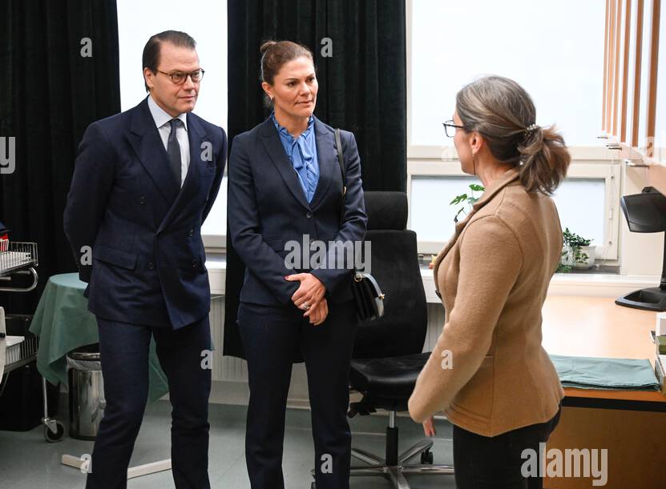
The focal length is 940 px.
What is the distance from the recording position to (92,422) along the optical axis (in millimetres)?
4219

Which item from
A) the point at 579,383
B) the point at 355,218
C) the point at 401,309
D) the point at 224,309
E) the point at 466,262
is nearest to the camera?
the point at 466,262

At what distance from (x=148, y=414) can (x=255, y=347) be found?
1981 mm

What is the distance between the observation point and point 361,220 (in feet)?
9.73

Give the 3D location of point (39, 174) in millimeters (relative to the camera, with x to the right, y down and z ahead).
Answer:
(-1388, -333, 4481)

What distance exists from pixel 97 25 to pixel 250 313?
86.2 inches

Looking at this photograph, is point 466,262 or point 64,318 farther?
point 64,318

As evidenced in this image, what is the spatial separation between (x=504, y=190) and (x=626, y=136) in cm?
108

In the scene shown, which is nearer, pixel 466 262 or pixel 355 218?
pixel 466 262

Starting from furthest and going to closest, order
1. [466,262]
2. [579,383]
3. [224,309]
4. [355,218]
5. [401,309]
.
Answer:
[224,309] > [401,309] > [355,218] > [579,383] > [466,262]

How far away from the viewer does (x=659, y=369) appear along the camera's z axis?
2536mm

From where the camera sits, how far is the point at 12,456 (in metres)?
4.04

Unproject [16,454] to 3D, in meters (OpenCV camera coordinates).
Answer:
(-1.38, 0.92, 4.06)

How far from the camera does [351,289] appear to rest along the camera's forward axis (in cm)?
282

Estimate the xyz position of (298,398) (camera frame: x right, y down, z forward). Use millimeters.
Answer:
(-170, 763, 4622)

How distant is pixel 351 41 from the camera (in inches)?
165

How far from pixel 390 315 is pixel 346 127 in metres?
0.92

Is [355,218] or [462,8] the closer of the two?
[355,218]

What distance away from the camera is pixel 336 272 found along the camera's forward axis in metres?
2.78

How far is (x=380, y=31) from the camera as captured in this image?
4193 millimetres

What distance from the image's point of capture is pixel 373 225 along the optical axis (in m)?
3.89

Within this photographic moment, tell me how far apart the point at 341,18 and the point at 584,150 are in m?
1.23

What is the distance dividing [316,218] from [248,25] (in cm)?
169
